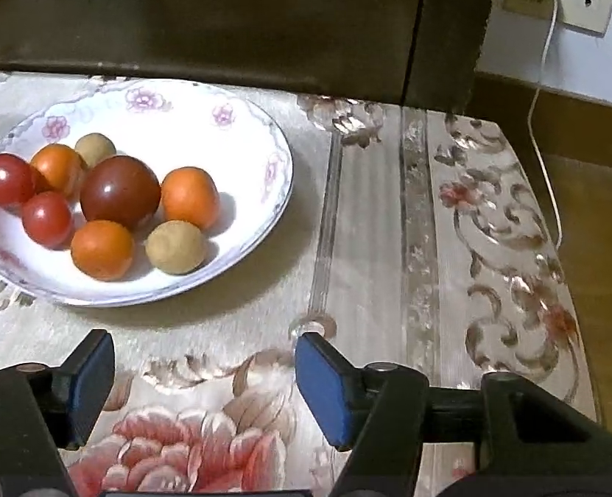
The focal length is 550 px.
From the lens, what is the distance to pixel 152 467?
20.4 cm

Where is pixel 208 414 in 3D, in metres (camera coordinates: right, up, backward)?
(-0.040, -0.071, -0.222)

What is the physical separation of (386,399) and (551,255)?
0.249 meters

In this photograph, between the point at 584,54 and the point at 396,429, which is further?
the point at 584,54

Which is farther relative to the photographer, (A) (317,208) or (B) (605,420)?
(B) (605,420)

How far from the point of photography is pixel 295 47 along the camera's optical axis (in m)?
0.351

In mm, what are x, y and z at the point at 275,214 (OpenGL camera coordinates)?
(-14, 16, -255)

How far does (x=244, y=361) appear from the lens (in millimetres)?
241

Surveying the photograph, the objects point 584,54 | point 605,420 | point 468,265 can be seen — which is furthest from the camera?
point 584,54

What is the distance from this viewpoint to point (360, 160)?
1.119 feet

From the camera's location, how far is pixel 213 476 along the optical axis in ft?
0.667

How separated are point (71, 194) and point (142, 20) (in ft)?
0.473

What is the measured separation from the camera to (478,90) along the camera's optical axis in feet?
2.518

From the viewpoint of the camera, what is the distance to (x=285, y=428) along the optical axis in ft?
0.724

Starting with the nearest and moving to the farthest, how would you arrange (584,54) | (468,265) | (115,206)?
(115,206) < (468,265) < (584,54)

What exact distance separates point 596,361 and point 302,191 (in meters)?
0.467

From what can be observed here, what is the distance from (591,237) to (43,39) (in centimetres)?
72.0

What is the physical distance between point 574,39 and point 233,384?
0.722 meters

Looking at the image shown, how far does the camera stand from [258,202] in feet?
0.930

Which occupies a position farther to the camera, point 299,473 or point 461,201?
point 461,201

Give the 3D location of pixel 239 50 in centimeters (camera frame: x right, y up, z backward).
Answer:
(-4.3, 13.6, -35.7)

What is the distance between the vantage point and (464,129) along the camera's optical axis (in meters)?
0.364

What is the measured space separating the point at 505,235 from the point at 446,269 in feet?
0.163
